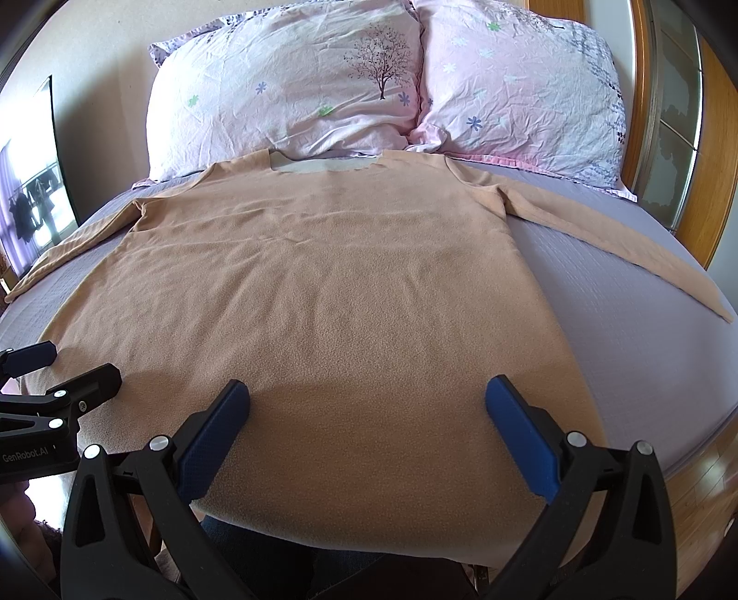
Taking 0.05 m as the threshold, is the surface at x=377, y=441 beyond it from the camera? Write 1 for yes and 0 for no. 1
